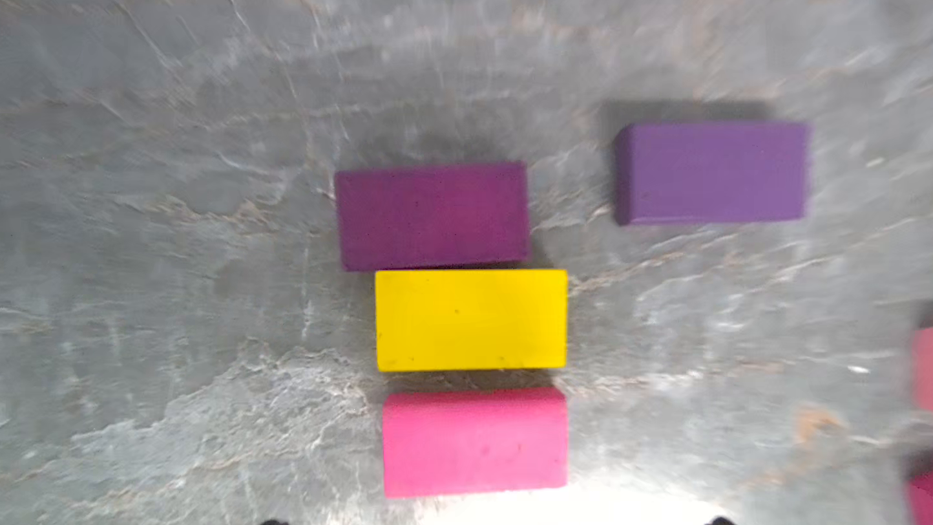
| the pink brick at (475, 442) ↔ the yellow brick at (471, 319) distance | 3.7 cm |
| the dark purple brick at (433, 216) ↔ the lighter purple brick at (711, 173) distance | 8.7 cm |
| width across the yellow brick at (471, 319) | 2.9 cm |
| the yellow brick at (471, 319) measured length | 6.0 cm |
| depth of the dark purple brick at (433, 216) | 13.2 cm |
